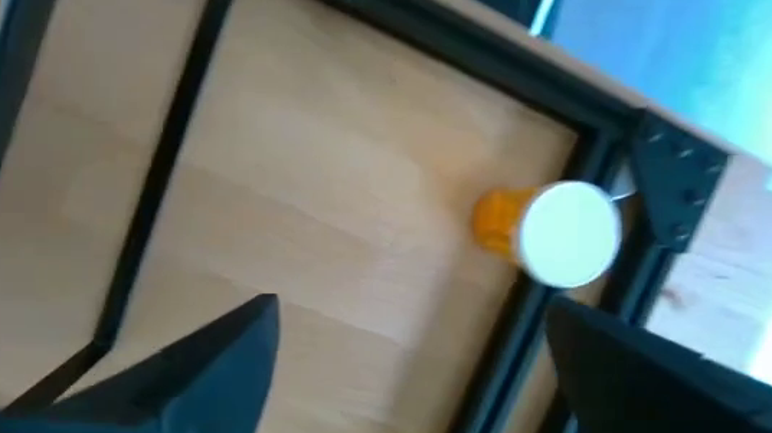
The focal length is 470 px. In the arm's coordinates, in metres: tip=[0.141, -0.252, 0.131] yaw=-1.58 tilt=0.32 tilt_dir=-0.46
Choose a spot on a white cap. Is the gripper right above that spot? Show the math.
White cap: pixel (569, 236)
Spot straight below the gripper: (348, 255)
Gap right in the image ≈ 0.087 m
Gap up in the image ≈ 0.014 m
Image right, in the arm's axes = (cos(yaw), sin(yaw)) = (cos(-1.58), sin(-1.58)) = (-0.009, -1.000)
Image up, in the arm's axes = (-sin(yaw), cos(yaw)) = (1.000, -0.009)
Move = gap right · image right + gap up · image up = 0.087 · (-0.009, -1.000) + 0.014 · (1.000, -0.009) = (0.013, -0.087) m
New position = tip + move = (0.141, -0.252) + (0.013, -0.087) = (0.154, -0.339) m
Length of the move = √(0.013² + (-0.087)²) = 0.088 m
Lined up (within 0.02 m)? 0.088 ≥ 0.02, so no
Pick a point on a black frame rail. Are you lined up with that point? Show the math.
Black frame rail: pixel (627, 135)
Spot straight below the gripper: (348, 255)
Gap right in the image ≈ 0.145 m
Gap up in the image ≈ 0.063 m
Image right, in the arm's axes = (cos(yaw), sin(yaw)) = (cos(-1.58), sin(-1.58)) = (-0.009, -1.000)
Image up, in the arm's axes = (-sin(yaw), cos(yaw)) = (1.000, -0.009)
Move = gap right · image right + gap up · image up = 0.145 · (-0.009, -1.000) + 0.063 · (1.000, -0.009) = (0.062, -0.146) m
New position = tip + move = (0.141, -0.252) + (0.062, -0.146) = (0.203, -0.398) m
Length of the move = √(0.062² + (-0.146)²) = 0.159 m
Lined up (within 0.02 m)? 0.159 ≥ 0.02, so no
